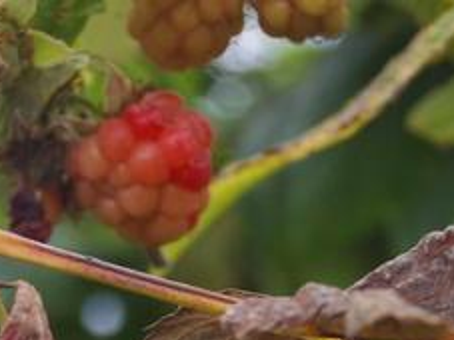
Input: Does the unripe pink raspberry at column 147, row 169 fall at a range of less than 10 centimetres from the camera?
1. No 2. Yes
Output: 1
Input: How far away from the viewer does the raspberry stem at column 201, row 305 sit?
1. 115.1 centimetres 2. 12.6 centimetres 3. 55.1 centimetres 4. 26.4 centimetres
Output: 4
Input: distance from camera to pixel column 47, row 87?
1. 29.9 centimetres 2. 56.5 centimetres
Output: 1
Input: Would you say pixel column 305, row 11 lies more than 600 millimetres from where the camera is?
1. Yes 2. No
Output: 2
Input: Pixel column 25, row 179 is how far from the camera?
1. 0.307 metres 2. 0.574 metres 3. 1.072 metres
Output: 1
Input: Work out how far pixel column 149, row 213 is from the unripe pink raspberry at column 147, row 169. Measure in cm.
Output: 0.6 centimetres
